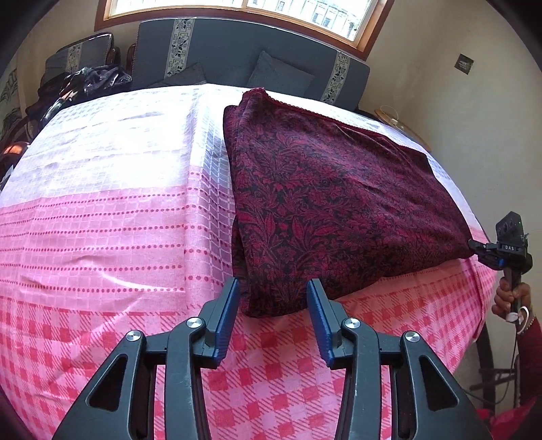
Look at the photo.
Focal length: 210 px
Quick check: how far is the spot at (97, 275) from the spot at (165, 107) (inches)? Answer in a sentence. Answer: As the crow flies, the spot at (97, 275) to the spot at (165, 107) is 12.8 in.
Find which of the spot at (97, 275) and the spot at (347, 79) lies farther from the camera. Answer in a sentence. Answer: Ranking the spot at (97, 275) and the spot at (347, 79) by depth, the farther comes out as the spot at (347, 79).
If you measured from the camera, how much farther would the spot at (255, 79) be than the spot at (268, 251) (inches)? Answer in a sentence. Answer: Along the optical axis, the spot at (255, 79) is offset behind the spot at (268, 251) by 32.5 in.
